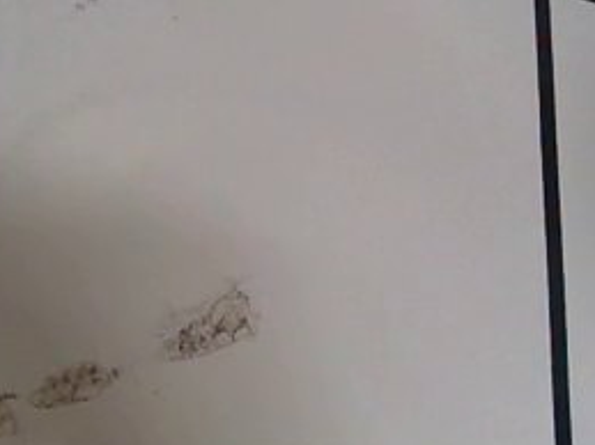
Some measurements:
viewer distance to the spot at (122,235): 12 cm
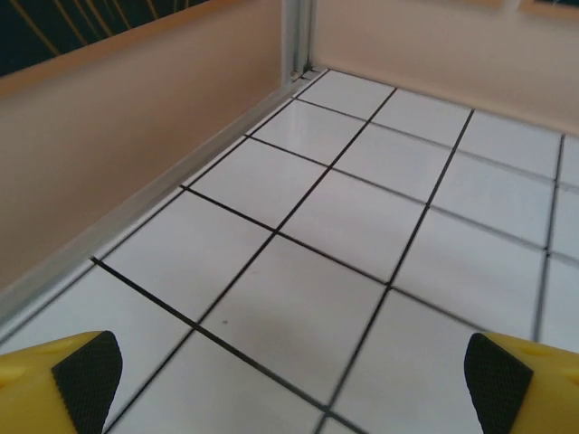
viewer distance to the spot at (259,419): 20 cm
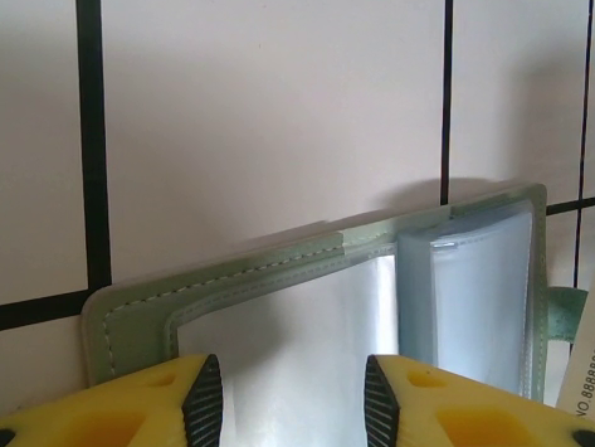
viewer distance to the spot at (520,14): 16 cm
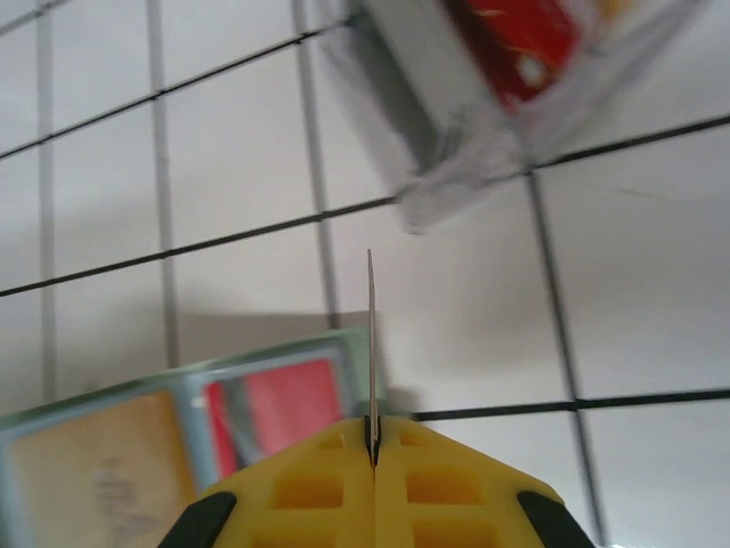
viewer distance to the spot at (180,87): 27 cm
